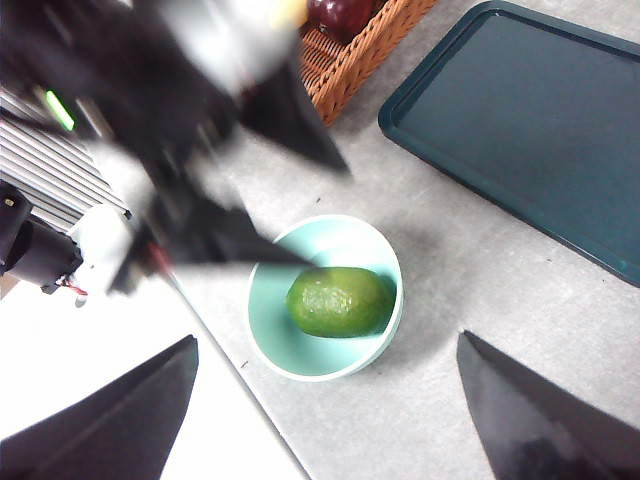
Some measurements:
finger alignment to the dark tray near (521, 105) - Right by 15.8 cm and up by 4.0 cm
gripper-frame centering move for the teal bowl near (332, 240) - Right by 0.3 cm and down by 6.2 cm
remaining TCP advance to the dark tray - 28.0 cm
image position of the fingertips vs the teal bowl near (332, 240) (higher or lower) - Lower
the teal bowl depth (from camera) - 36.5 cm
